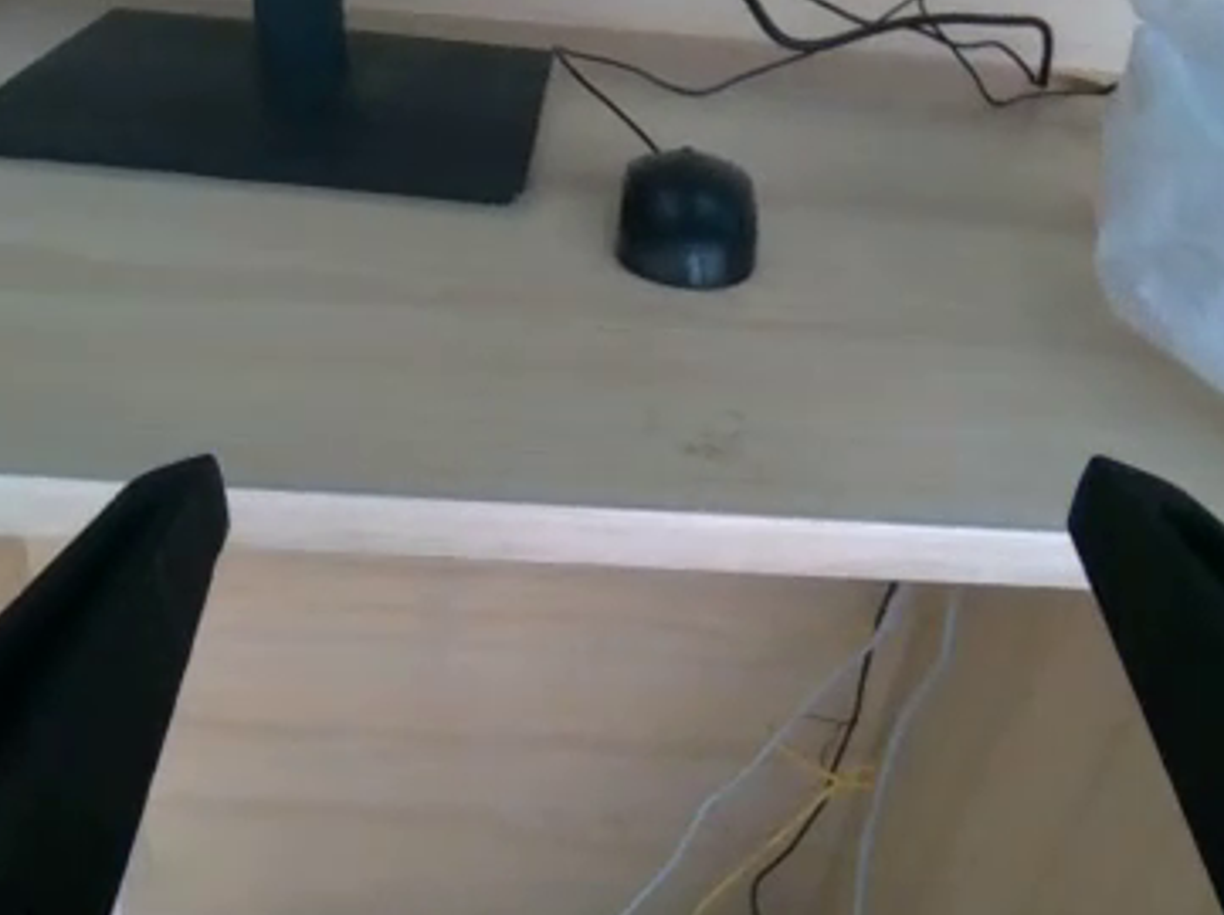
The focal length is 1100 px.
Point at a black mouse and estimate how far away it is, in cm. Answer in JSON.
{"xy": [686, 238], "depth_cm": 36.6}
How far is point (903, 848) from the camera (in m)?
0.89
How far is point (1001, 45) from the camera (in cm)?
61.9
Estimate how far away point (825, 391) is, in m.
0.32
